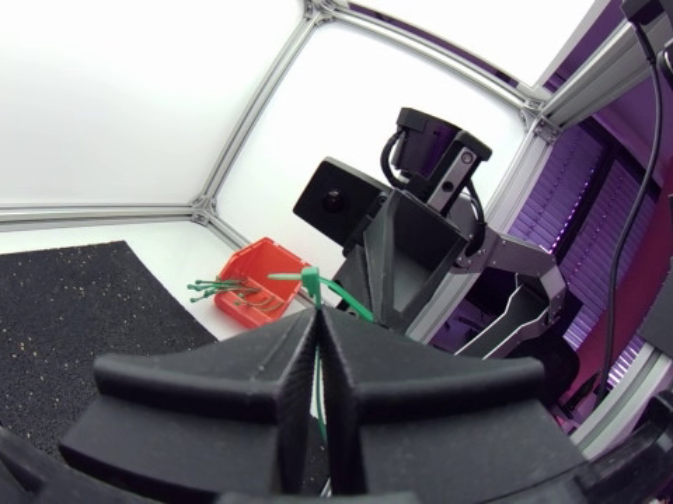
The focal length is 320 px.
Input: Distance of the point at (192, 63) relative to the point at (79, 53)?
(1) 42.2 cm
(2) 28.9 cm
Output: 2
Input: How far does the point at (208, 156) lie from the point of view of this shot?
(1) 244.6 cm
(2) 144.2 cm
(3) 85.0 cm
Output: 3
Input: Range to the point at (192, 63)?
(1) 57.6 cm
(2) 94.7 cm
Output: 1
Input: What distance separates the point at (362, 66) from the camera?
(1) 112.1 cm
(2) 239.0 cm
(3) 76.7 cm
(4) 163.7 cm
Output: 3
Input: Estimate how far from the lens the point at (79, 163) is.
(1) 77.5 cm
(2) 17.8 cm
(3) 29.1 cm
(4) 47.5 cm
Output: 4
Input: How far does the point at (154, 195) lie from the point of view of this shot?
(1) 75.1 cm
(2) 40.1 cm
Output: 1
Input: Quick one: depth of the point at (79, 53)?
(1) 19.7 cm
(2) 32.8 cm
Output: 2
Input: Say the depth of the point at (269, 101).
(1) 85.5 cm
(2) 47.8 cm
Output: 1
